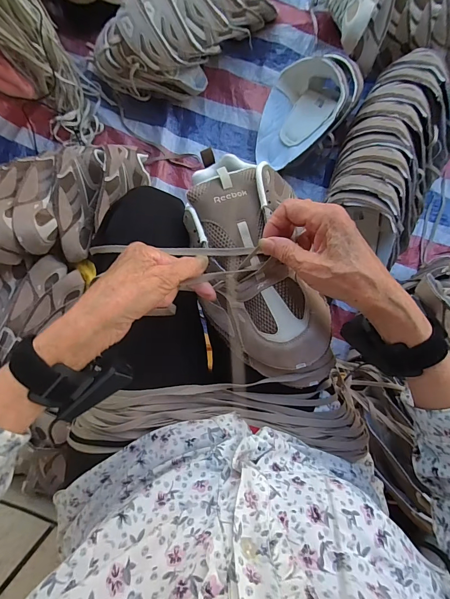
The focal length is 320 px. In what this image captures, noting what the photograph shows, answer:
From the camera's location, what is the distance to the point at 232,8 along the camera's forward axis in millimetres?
699

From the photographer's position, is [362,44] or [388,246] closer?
[388,246]

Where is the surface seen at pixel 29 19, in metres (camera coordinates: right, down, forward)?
(-0.391, -0.562, 0.641)

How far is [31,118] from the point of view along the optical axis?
0.826 m

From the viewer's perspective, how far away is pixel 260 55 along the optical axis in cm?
86.4

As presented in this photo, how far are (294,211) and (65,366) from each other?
0.765 feet

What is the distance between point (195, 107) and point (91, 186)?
14.58 inches

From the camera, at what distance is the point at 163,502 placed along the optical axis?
253 millimetres

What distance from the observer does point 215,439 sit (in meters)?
0.320

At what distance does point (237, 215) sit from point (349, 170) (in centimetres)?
47.9

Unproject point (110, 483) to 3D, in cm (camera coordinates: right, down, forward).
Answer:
(-12.0, 19.4, 33.6)

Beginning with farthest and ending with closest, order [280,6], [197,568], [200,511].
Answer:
[280,6]
[200,511]
[197,568]

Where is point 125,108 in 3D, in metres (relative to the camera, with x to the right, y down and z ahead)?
(-0.267, -0.511, 0.857)

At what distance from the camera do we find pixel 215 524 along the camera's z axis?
225mm

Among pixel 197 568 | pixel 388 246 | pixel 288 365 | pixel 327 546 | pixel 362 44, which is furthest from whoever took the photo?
pixel 362 44

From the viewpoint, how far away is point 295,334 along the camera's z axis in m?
0.321

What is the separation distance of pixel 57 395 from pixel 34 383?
0.064ft

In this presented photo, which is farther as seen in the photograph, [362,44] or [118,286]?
[362,44]

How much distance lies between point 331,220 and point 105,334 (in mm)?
210

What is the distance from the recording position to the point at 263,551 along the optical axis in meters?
0.210

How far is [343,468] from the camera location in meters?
0.351

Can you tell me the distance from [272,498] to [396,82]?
2.893 ft

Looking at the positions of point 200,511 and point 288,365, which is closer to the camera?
point 200,511
